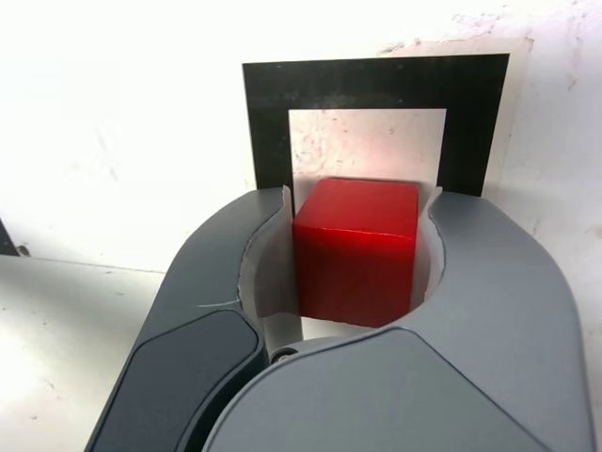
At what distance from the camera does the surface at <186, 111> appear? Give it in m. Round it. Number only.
0.16
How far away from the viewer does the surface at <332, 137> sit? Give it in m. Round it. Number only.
0.15
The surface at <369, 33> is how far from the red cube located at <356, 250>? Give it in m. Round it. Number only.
0.08
